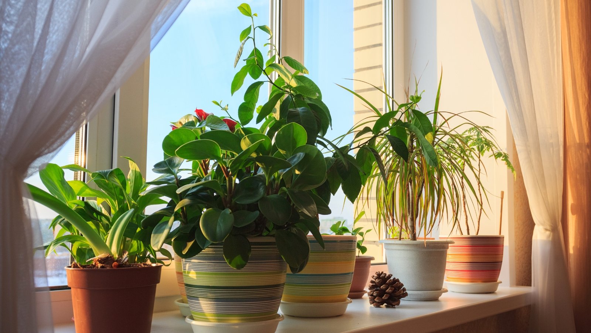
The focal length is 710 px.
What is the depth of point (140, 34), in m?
0.985
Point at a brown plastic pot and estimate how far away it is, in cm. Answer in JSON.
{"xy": [113, 298], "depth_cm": 101.1}
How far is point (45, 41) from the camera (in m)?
0.901
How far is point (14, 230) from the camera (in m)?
0.869
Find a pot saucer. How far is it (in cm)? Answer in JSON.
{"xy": [235, 326], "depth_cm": 105.7}
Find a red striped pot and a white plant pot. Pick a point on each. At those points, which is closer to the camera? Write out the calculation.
Red striped pot: at (474, 258), depth ~ 185.4 cm
White plant pot: at (418, 266), depth ~ 164.4 cm
Depths: 164.4 < 185.4
Closer to the camera: white plant pot
